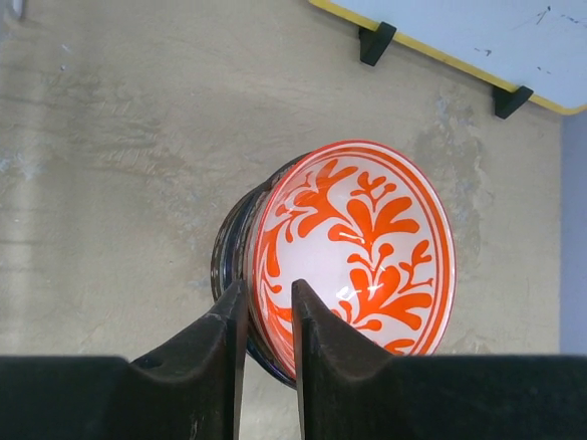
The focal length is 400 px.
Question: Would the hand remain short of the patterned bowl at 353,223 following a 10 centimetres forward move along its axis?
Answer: nope

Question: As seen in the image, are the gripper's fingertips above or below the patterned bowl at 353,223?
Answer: below

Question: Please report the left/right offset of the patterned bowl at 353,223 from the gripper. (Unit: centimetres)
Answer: right by 4.6 centimetres

